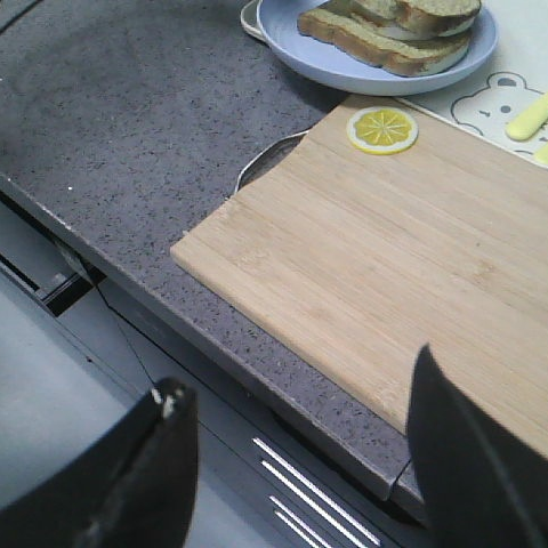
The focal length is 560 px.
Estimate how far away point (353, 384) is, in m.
0.34
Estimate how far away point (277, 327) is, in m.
0.37
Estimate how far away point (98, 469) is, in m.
0.08
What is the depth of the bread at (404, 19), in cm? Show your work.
Real size ≈ 9.1 cm
Opposite edges: (368, 19), (473, 19)
Size in the image = 473 - 368 = 105 px
Depth = focal length × real size / size in the image = 560 × 9.1 / 105 = 48.5 cm
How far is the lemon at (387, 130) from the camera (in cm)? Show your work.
Real size ≈ 5.8 cm
Opposite edges: (346, 130), (417, 130)
Size in the image = 417 - 346 = 71 px
Depth = focal length × real size / size in the image = 560 × 5.8 / 71 = 45.7 cm
